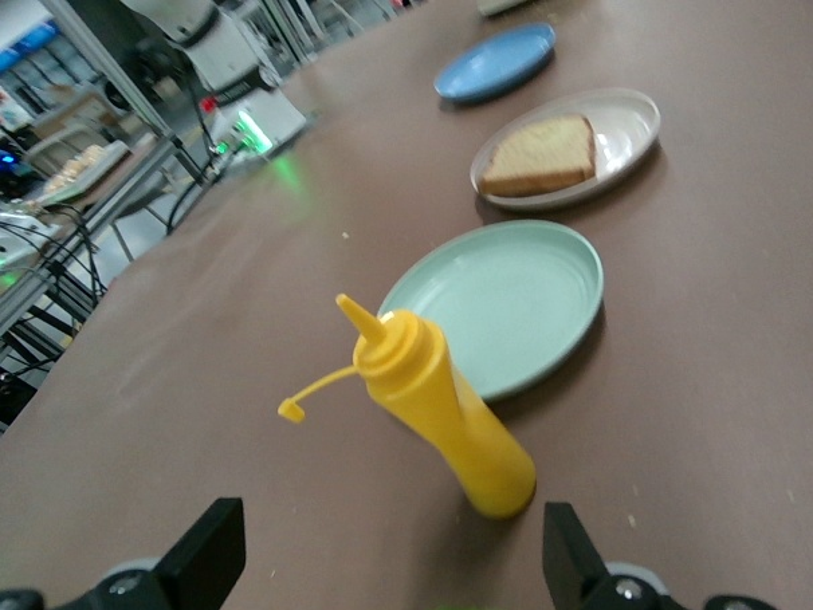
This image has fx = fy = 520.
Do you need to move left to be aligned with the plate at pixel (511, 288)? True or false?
False
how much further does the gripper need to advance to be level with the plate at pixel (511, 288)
Approx. 11.5 inches
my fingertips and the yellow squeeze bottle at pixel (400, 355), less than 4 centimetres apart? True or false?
False
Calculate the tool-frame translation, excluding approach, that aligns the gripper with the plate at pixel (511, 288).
Right: 3.2 inches, then up: 2.2 inches
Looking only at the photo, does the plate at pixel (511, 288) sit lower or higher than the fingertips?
Higher
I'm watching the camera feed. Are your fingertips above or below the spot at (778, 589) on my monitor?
Above
